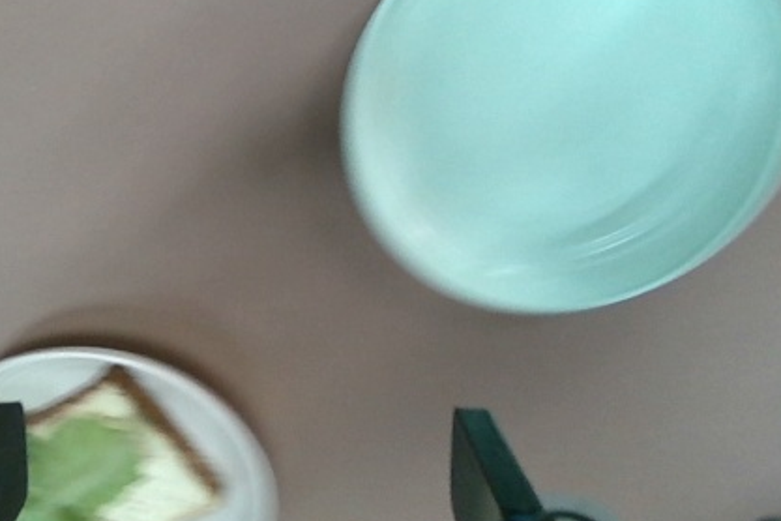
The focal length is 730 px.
To line the hand up with the bread slice, how far left or right, and how far up or down in mm? Answer in a sentence. In the wrist camera view, aligning the jaws with the bread slice takes a move of 53 mm left and 160 mm down.
Ignoring left-right and up-down, how far ahead of the fingers along the gripper's axis is the mint-green plate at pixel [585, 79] in mm? Answer in a sentence. The fingertips would draw even with the mint-green plate after a forward move of 179 mm.
Tell me whether the mint-green plate is left or right of the end effector. Answer in a sentence. The side of the gripper that the mint-green plate is on is the right.
Looking at this photo, what's the depth of the bread slice in mm? Answer in a sentence. The estimated depth of the bread slice from the camera is 419 mm.
